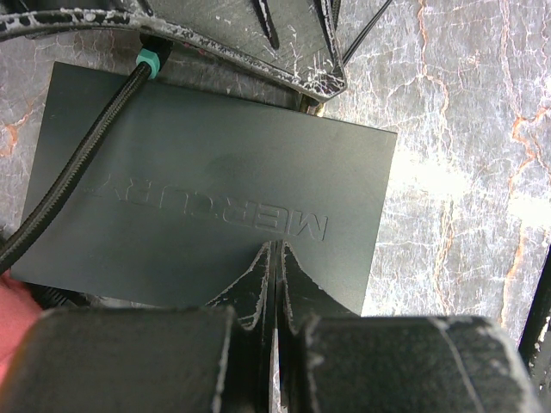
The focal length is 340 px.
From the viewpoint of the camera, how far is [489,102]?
7.33 inches

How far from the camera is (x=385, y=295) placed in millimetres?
185

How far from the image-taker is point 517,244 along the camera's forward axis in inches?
7.42

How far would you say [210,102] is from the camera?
0.496 ft

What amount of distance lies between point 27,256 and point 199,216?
80 mm

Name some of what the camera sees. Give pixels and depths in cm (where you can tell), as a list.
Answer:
- flat dark grey box (215,172): 15.2 cm
- braided cable (77,163)
- teal-collared plug (150,62): 14.8 cm

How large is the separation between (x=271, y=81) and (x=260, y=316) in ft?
0.456

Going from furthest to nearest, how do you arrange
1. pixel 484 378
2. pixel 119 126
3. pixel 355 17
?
1. pixel 355 17
2. pixel 119 126
3. pixel 484 378

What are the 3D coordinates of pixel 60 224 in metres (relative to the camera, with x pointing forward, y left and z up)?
(0.150, 0.098, -0.008)

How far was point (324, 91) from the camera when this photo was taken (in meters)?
0.139

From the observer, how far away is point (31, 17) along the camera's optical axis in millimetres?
88

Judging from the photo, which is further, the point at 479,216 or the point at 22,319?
the point at 479,216

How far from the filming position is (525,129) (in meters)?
0.188

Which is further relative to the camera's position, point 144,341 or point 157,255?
point 157,255

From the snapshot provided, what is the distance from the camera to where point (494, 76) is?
0.610 ft

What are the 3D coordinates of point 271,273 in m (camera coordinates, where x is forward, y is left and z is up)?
(0.108, 0.003, -0.021)

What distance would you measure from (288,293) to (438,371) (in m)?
0.061

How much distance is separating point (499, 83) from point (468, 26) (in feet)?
0.119
